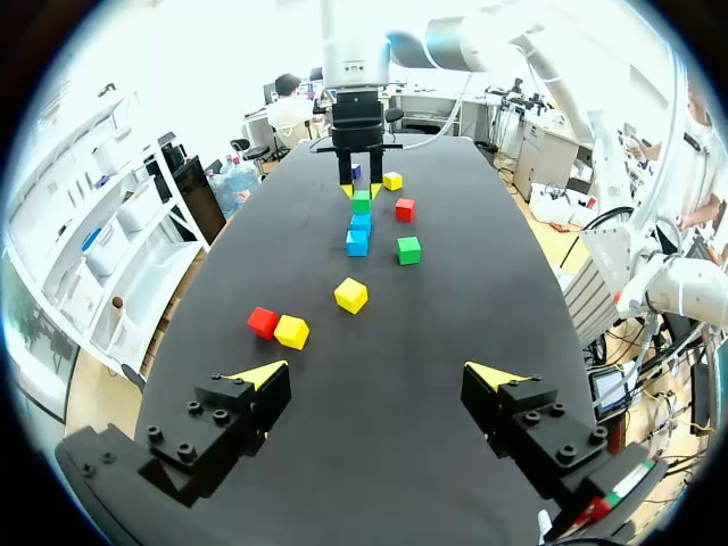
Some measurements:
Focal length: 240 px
How wide is the yellow cube @ [349, 295] from the gripper's point of view?
a. 0.040 meters
b. 0.116 meters
c. 0.198 meters
d. 0.068 meters
Answer:
a. 0.040 meters
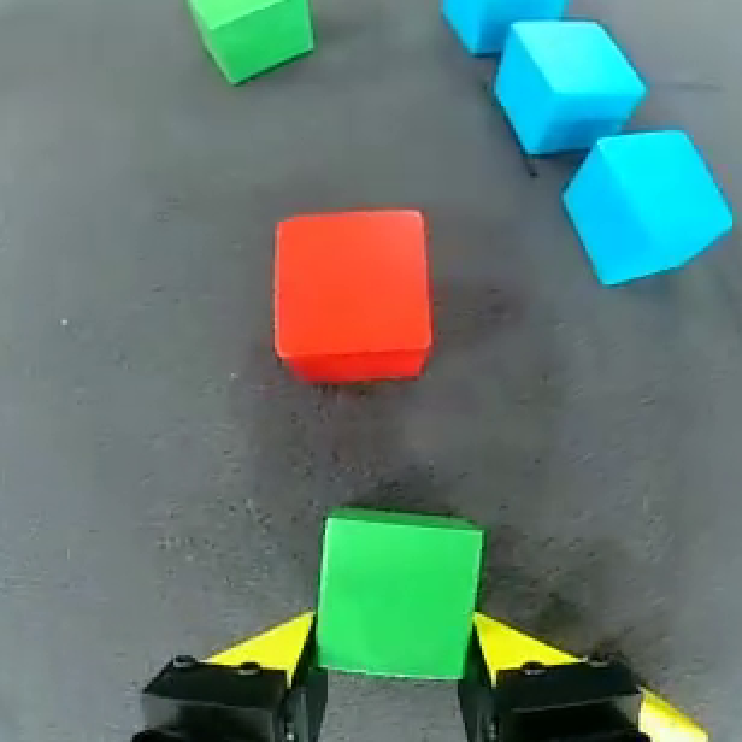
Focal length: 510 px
How wide is the green cube @ [398, 572] from the gripper's point of view?
a. 0.014 meters
b. 0.027 meters
Answer:
b. 0.027 meters
